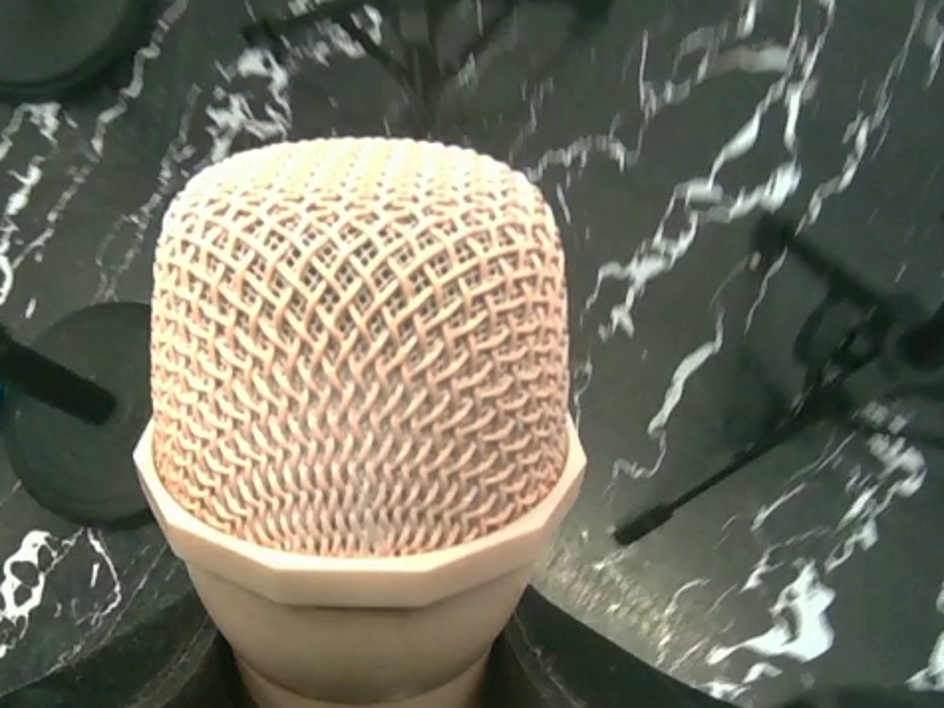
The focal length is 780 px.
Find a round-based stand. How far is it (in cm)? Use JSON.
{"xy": [38, 32], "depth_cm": 40.4}
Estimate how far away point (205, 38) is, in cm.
41.0
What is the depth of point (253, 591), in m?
0.080
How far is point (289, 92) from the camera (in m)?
0.397
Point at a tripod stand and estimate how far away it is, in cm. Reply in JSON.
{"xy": [418, 22], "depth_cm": 30.2}
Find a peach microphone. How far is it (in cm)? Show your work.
Pixel: (360, 456)
Edge pixels: (163, 531), (551, 531)
Span in pixels = 551 - 163 = 388 px
Actual span ≈ 4.0 cm
Distance = focal length · actual span / span in pixels = 780 · 4.0 / 388 = 8.0 cm
